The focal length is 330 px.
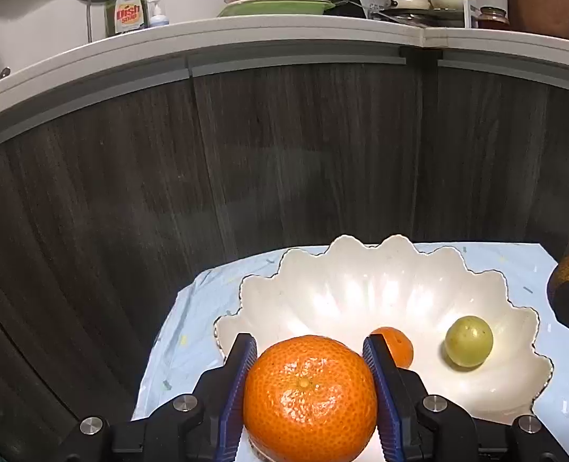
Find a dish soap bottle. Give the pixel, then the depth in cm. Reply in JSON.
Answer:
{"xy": [126, 8], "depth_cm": 60.2}

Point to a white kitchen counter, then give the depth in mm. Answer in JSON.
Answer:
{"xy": [260, 32], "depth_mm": 377}

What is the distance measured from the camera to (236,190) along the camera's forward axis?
477mm

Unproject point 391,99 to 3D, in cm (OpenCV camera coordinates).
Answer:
(19.5, -24.8, 55.0)

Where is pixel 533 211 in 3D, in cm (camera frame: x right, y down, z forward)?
(41.6, -4.3, 43.2)

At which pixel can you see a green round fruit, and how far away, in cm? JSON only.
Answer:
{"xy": [468, 340], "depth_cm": 23.8}

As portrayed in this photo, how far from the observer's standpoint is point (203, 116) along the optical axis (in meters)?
0.411

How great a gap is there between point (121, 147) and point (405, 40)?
494 mm

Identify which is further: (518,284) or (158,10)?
(158,10)

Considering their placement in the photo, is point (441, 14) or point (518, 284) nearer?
point (518, 284)

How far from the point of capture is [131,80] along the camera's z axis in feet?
1.130

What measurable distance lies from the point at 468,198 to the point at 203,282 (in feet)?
1.641

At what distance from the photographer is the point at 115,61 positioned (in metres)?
0.309

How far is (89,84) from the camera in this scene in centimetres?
31.7

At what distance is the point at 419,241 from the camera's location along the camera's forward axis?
71.7 cm

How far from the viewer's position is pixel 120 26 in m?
0.615

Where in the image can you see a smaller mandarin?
(396, 346)

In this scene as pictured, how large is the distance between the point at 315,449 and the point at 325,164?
0.499 m

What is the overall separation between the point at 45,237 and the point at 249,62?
364 millimetres

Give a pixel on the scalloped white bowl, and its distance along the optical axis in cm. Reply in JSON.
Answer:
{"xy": [367, 281], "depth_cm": 34.9}

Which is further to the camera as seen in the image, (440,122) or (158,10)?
(158,10)

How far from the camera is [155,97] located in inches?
14.51
